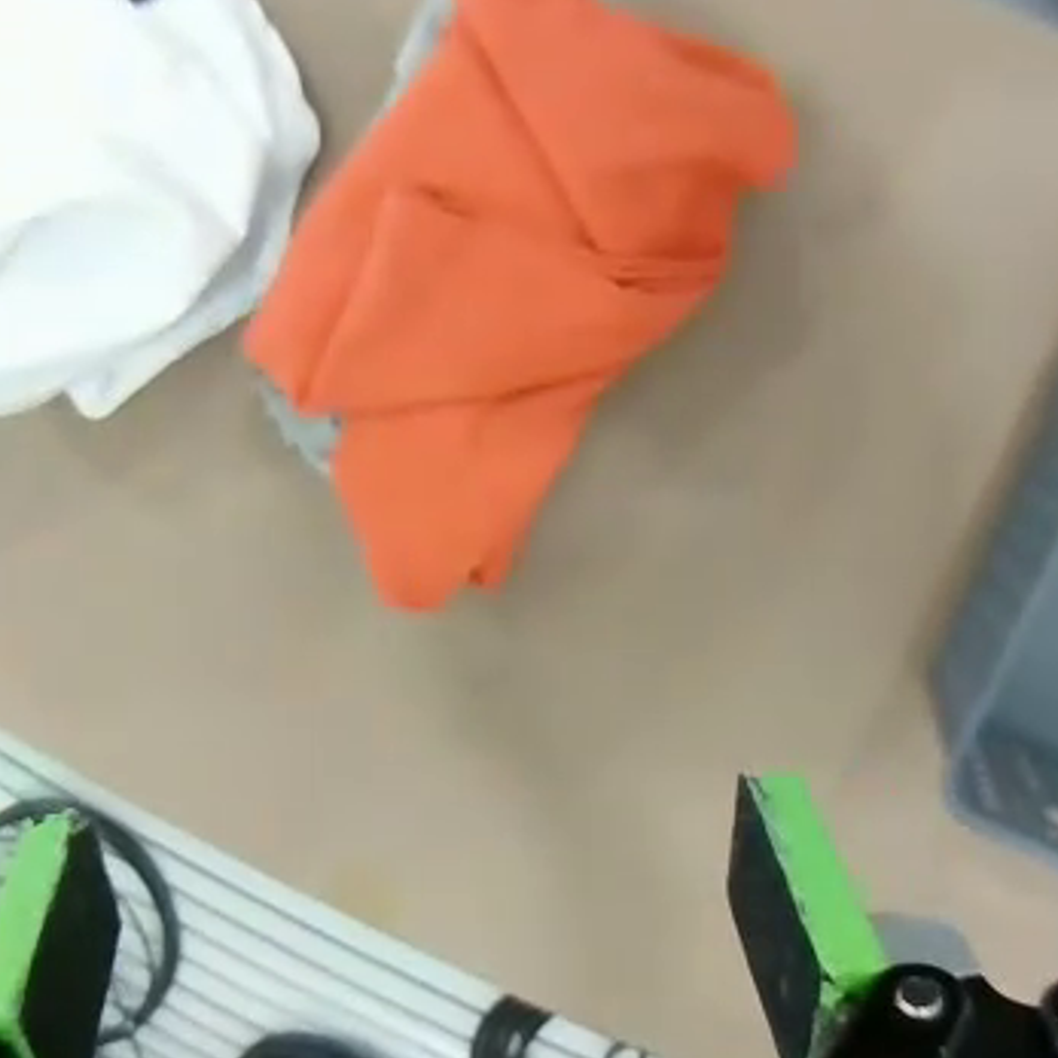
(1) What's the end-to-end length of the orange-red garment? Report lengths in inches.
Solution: Roughly 10.3 inches.
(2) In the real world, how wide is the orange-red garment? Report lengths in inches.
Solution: Roughly 6.3 inches.
